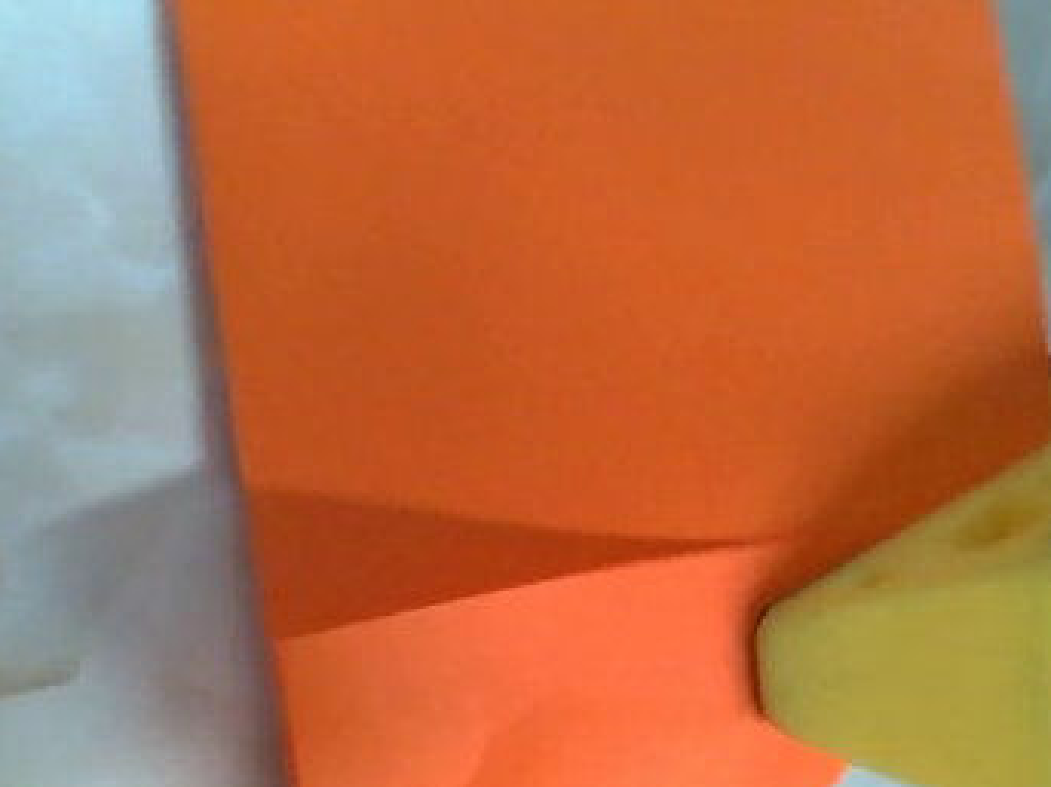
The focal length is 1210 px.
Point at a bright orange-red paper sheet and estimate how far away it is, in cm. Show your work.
Location: (620, 231)
Opposite edges: (257, 550), (1046, 419)
Apparent size = sqrt((1046 - 257)**2 + (550 - 419)**2) = 800 px
True size ~ 9.7 cm
Distance from the camera = focal length * true size / apparent size = 1210 * 9.7 / 800 = 14.7 cm
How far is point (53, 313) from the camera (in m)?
0.147
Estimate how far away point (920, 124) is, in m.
0.142
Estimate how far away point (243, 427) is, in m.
0.155
